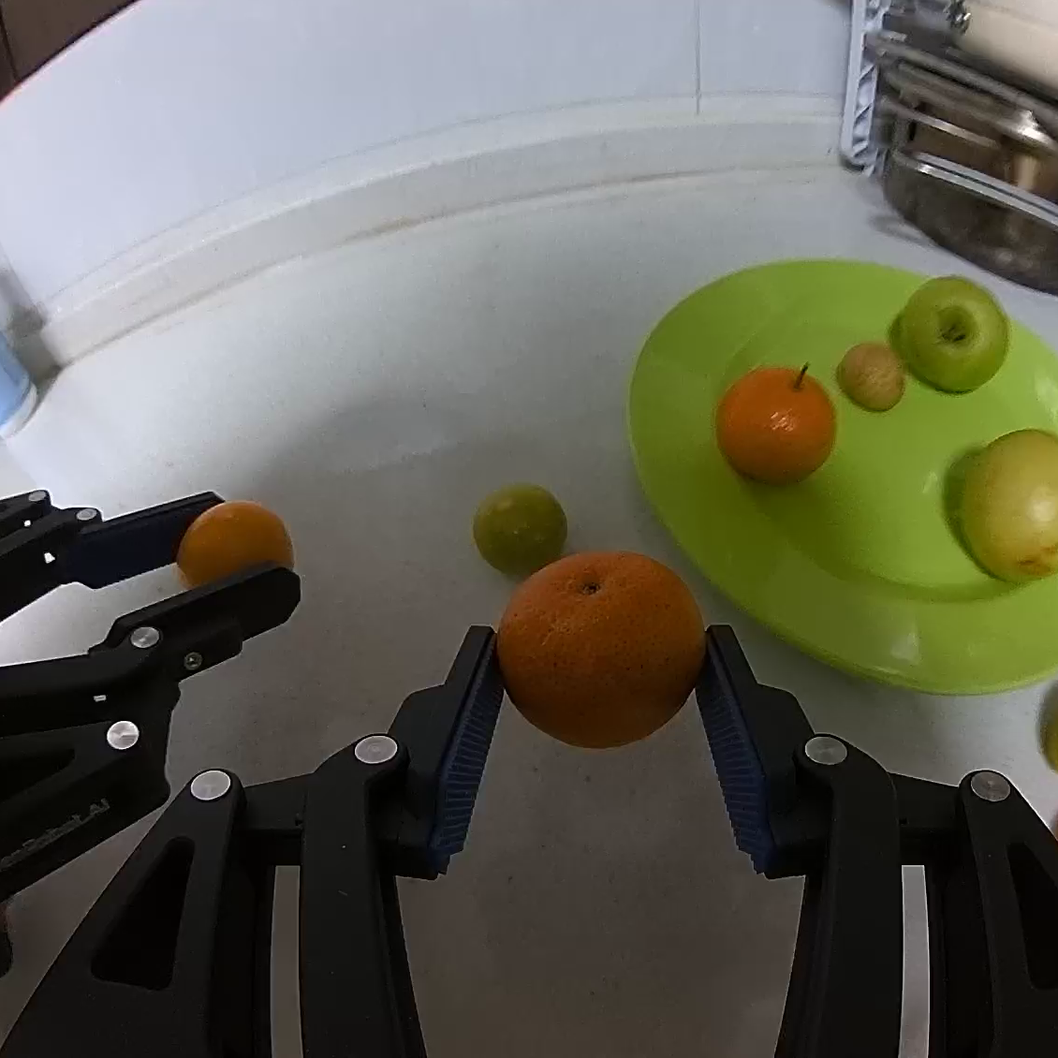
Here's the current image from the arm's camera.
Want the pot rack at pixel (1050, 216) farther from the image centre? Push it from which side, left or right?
Left
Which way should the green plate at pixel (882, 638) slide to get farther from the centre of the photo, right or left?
Right
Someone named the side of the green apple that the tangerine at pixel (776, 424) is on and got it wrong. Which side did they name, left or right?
Right
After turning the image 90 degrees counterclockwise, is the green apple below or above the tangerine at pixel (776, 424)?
Above
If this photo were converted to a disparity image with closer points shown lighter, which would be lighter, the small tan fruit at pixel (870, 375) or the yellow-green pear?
The yellow-green pear
